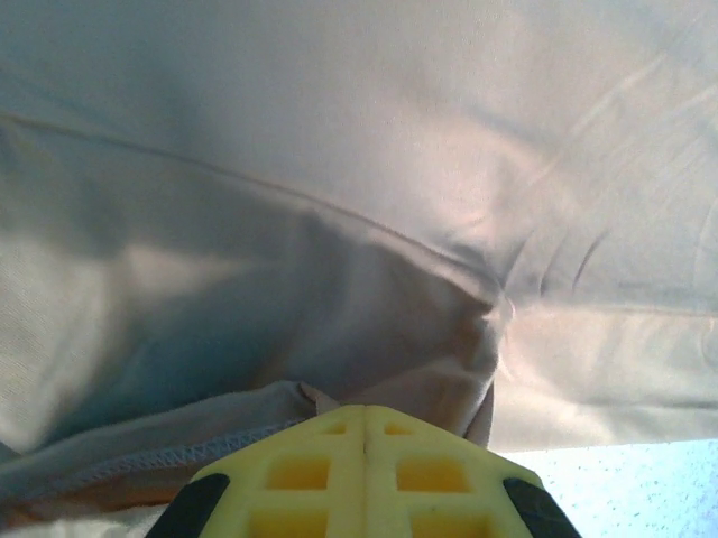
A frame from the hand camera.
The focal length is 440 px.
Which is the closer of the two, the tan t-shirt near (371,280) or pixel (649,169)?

the tan t-shirt near (371,280)

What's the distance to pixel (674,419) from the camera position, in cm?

around 27.4 centimeters

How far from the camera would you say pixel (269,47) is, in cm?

around 11.6 centimeters

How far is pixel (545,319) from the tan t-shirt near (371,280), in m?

around 0.091 meters

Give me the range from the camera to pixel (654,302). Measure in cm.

around 22.0 centimeters

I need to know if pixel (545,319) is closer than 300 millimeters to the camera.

yep

